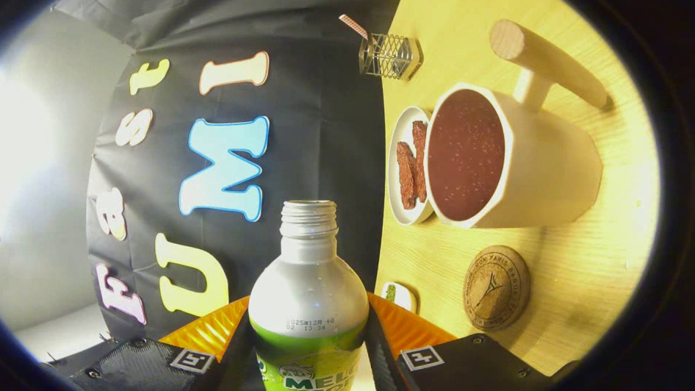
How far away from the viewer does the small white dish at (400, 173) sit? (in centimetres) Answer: 39 cm
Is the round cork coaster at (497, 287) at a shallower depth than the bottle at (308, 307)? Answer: no
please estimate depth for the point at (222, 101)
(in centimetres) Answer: 66 cm
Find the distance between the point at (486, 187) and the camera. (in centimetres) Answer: 15 cm
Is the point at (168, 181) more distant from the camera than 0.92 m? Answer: no
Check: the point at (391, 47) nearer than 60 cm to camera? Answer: yes
